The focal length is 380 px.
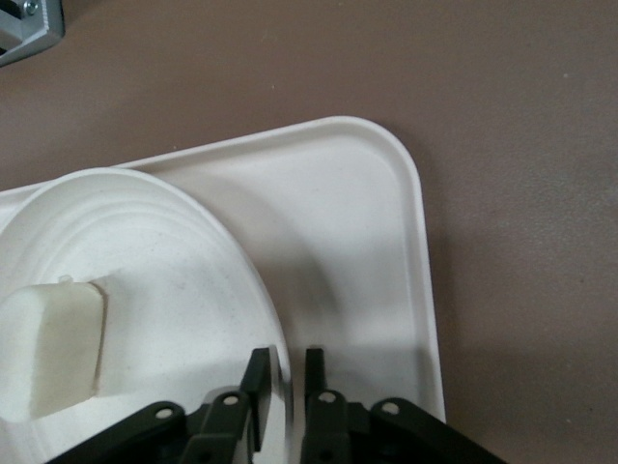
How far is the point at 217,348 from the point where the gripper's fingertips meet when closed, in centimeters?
3.8

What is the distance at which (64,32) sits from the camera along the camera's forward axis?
0.756 ft

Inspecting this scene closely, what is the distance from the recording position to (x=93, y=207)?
0.642ft

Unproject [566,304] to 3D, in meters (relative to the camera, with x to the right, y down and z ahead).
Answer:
(0.093, 0.026, 0.135)

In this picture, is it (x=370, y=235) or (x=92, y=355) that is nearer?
(x=370, y=235)

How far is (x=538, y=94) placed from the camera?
0.141 m

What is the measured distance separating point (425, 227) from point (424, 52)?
74 mm

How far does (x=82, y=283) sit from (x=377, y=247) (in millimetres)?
154

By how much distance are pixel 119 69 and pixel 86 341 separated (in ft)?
0.499

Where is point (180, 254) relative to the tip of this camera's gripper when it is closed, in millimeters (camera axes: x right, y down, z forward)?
(-55, -49, 22)

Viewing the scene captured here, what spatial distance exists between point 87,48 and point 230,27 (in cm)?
10.0

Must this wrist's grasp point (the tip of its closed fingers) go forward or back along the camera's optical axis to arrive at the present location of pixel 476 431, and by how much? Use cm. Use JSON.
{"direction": "back", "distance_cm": 2.1}

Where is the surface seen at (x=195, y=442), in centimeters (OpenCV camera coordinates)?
(-2.8, 5.1, 9.1)

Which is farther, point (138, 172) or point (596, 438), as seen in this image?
point (138, 172)

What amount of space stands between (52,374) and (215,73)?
0.542 ft

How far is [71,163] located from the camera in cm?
22.3

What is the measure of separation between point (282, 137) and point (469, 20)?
9.1 centimetres

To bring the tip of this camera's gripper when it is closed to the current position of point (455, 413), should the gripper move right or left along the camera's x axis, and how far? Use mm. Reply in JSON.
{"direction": "right", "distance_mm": 67}

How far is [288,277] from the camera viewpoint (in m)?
0.169

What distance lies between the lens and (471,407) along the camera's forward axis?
0.144 m

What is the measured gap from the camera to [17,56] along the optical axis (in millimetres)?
238

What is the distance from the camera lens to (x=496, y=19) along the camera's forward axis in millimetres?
147

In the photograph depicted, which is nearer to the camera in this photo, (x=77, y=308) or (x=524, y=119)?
(x=524, y=119)

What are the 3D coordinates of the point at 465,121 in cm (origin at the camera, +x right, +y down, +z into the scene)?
(6.2, -4.5, 15.0)

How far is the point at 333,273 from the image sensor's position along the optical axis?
162 millimetres
